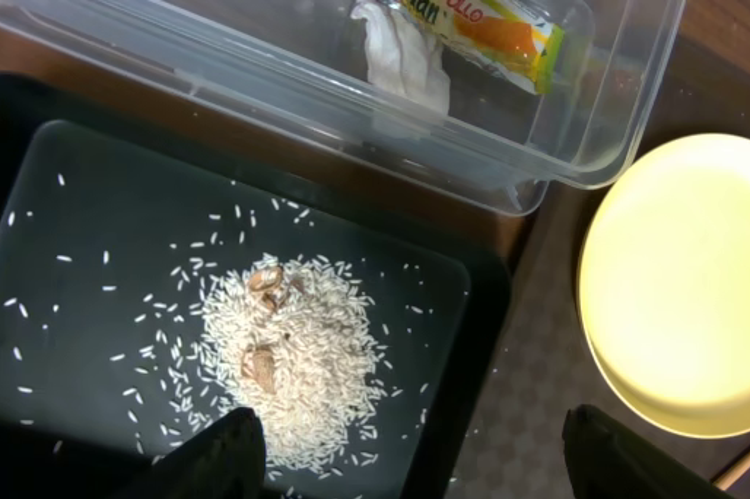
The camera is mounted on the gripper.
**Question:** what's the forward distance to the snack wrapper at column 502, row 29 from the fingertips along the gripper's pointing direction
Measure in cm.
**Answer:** 22.0

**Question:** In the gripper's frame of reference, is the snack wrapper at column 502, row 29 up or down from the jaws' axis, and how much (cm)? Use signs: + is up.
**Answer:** 7.3

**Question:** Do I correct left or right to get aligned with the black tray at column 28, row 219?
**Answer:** left

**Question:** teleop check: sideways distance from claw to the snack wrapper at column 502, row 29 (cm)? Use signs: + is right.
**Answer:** 5.1

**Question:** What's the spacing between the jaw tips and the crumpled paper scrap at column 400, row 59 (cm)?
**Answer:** 19.9

